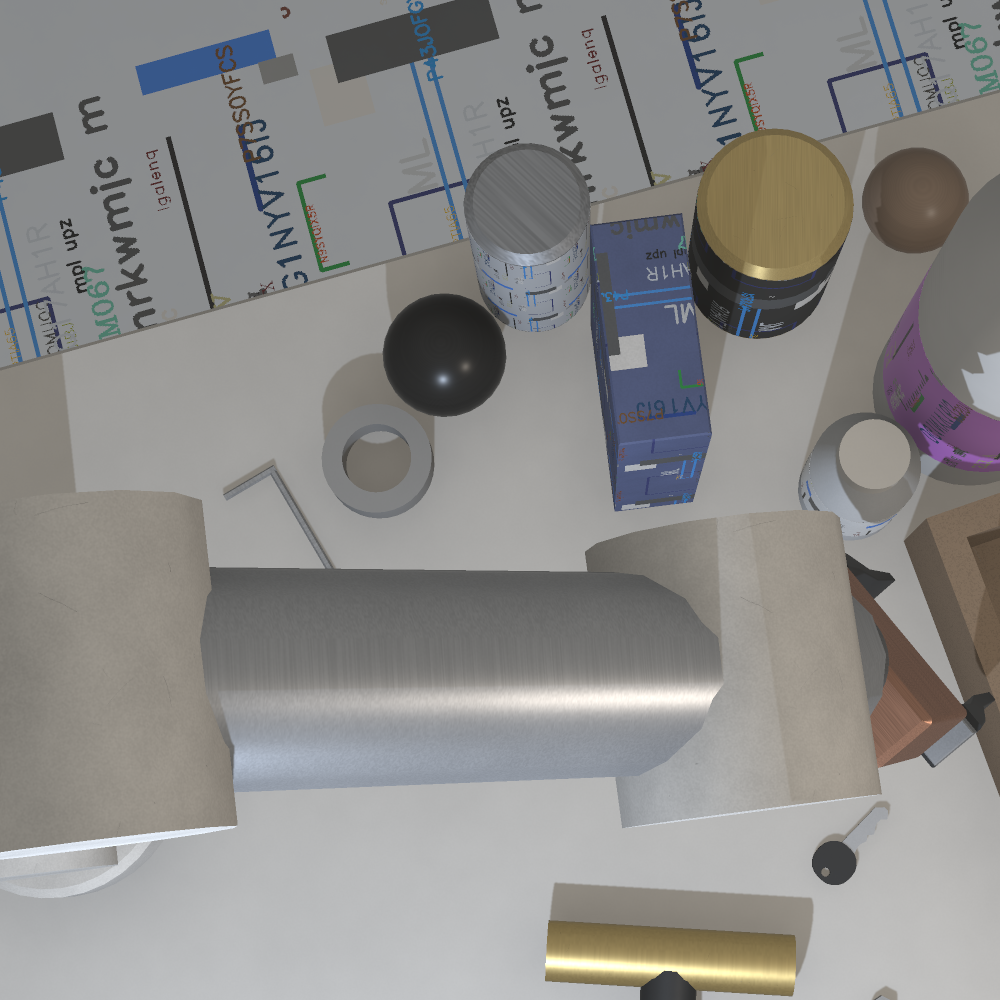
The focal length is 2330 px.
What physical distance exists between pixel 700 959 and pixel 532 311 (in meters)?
0.298

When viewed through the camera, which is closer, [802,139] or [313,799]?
[802,139]

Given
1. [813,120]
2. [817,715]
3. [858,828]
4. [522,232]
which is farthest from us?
[813,120]

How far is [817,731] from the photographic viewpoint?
72.2 cm

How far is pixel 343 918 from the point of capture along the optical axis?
1.063 metres

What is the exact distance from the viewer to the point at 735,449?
1088 mm

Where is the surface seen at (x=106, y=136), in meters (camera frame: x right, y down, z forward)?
(-0.302, -0.279, 1.788)

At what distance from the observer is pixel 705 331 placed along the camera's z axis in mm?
1097

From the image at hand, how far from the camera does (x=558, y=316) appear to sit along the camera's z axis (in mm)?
1075

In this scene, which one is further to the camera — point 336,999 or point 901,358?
point 336,999

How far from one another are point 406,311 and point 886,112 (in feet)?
2.658

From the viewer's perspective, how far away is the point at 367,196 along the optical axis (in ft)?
5.817

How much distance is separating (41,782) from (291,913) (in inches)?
18.77

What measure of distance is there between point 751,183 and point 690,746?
336mm

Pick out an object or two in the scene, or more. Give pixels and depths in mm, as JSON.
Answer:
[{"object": "box", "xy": [648, 361], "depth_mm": 911}, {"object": "can", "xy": [530, 235], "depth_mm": 969}]

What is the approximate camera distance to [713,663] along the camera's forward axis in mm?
720

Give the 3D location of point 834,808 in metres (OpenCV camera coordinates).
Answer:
(0.152, 0.140, 1.062)

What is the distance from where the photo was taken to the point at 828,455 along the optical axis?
1.005m
